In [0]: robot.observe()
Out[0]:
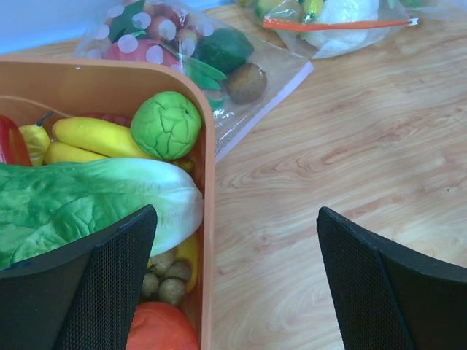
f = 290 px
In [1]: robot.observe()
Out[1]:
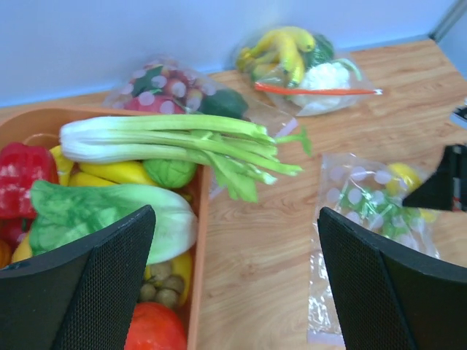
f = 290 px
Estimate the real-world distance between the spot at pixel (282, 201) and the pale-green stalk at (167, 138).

27.5 cm.

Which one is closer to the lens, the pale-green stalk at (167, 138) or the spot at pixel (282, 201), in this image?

The pale-green stalk at (167, 138).

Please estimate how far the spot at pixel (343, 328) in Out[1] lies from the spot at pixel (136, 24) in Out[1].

55.1 cm.

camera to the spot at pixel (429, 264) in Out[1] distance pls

7.8 cm.

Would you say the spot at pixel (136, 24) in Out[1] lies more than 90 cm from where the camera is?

No.

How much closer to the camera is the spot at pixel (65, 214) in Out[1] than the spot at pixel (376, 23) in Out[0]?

17.9 cm.

